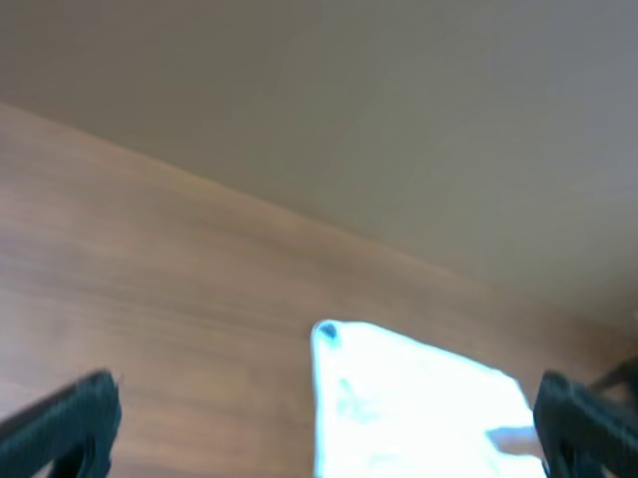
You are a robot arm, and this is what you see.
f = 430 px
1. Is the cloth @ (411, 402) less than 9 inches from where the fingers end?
no
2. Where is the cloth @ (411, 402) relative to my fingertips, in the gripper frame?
right: 3.5 inches, down: 11.8 inches, forward: 11.0 inches
